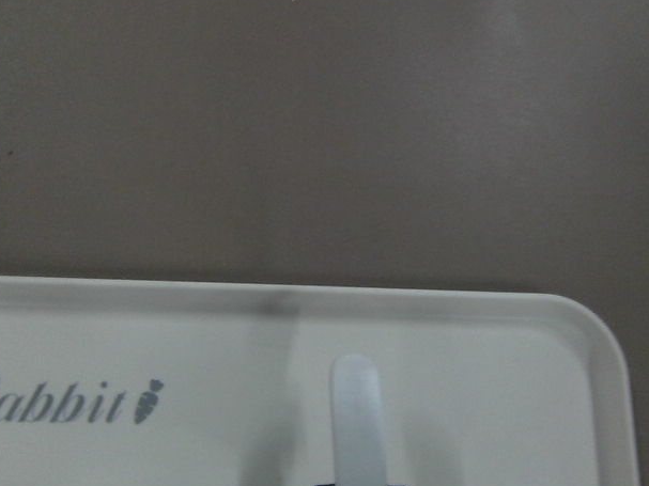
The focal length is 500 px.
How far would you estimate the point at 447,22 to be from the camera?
0.258 m

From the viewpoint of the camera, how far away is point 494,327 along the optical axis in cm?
21.7

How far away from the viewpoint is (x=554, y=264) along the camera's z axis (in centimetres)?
22.9

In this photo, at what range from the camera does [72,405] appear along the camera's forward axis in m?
0.188

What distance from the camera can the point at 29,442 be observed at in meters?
0.183

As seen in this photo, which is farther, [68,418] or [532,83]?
[532,83]

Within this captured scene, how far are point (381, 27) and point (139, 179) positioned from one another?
0.141 m

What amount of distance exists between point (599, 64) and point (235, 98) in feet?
0.625

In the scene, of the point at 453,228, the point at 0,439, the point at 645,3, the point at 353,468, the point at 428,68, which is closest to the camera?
the point at 353,468

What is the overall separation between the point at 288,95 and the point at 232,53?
0.034 m

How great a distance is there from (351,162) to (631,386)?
0.524ft

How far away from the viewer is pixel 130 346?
19.7cm

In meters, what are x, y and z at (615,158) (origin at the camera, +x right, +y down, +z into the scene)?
(0.145, -0.042, 0.248)

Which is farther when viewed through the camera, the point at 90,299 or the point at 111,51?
the point at 111,51

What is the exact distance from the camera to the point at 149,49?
234 mm

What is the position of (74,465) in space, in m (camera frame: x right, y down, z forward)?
(-0.092, 0.082, 0.183)

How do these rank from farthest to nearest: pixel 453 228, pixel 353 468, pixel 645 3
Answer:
pixel 645 3 > pixel 453 228 > pixel 353 468

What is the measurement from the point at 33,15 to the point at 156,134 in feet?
0.273

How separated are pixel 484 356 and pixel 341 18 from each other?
0.578ft

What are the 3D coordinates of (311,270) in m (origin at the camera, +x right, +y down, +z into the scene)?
(-0.006, 0.012, 0.215)

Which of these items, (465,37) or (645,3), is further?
(645,3)

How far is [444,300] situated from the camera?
212mm

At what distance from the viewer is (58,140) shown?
0.712ft
